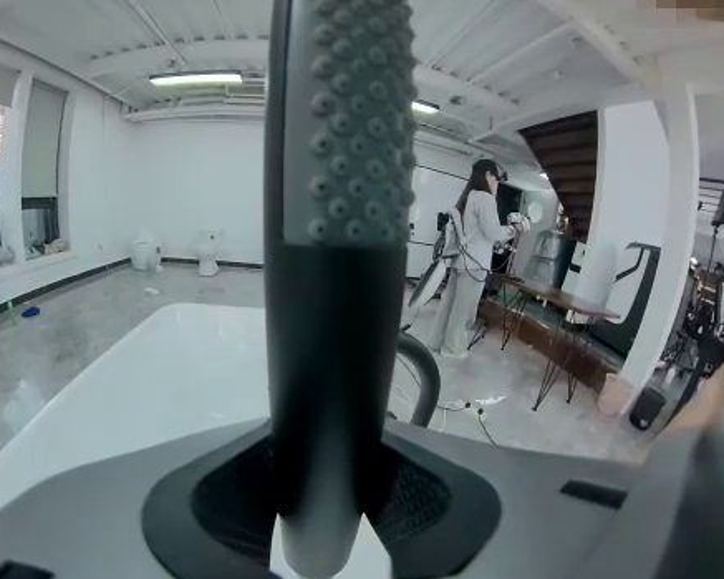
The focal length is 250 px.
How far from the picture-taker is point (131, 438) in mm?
451

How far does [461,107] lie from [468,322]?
2.961m

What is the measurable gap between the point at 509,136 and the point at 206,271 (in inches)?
196.96

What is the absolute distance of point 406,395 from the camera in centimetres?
153.4

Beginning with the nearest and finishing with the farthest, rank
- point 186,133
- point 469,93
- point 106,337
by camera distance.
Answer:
point 106,337
point 469,93
point 186,133

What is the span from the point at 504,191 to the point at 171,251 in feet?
21.127

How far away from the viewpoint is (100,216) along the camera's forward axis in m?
2.396

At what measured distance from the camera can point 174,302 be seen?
217.0 cm

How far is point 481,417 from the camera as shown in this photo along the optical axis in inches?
53.25

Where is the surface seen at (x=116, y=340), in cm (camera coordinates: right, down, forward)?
(-180.9, 38.1, 130.5)

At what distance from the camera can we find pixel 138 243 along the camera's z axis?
2.856 meters

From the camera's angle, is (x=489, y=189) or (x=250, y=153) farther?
(x=250, y=153)

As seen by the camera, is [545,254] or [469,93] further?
[545,254]

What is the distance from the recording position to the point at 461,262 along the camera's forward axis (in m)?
1.906

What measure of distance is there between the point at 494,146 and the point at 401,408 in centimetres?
435.6

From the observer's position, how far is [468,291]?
1951mm

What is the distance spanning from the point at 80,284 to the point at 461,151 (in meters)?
6.199

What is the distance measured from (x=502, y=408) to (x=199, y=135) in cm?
504.6

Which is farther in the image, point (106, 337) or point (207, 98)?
point (207, 98)

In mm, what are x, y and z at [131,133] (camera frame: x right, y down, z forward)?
(-3674, -2709, 2704)

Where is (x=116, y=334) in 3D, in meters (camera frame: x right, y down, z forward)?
(-1.896, 0.346, 1.374)

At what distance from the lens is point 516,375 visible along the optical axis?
1.921 meters

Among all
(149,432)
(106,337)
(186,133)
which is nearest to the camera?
(149,432)
